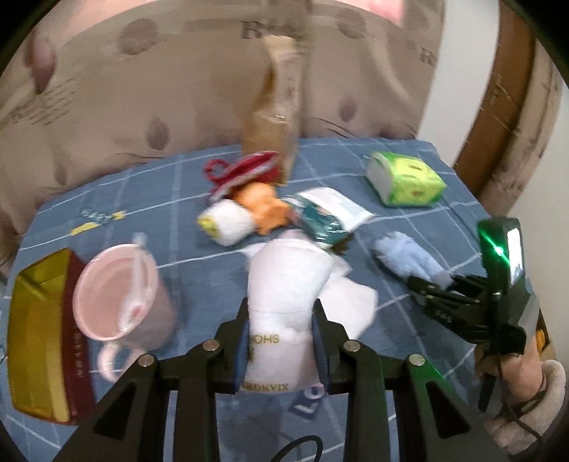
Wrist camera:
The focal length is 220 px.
Give the depth of the spot at (244,288) relative to the camera.
Answer:
About 24.0 centimeters.
how far away is the spot at (387,223) from the camera in this shot
Answer:
I'd estimate 32.0 centimeters.
Depth reading at the spot at (330,192)?
Answer:
About 28.2 centimeters.
Could you estimate how much farther the spot at (255,194) is from the camera than the spot at (261,343)?
Answer:
The spot at (255,194) sits 18.3 centimeters further back.
Which of the spot at (188,289) and the spot at (335,380) is the camera farther from?
Answer:
That would be the spot at (188,289).
